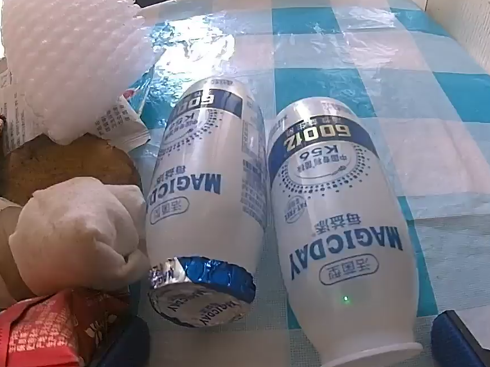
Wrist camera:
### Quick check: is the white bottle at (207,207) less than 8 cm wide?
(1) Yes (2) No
(1) Yes

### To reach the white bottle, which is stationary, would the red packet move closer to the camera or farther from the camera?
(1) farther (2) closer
(1) farther

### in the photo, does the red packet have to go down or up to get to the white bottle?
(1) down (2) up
(2) up

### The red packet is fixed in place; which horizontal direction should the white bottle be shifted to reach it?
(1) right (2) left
(2) left

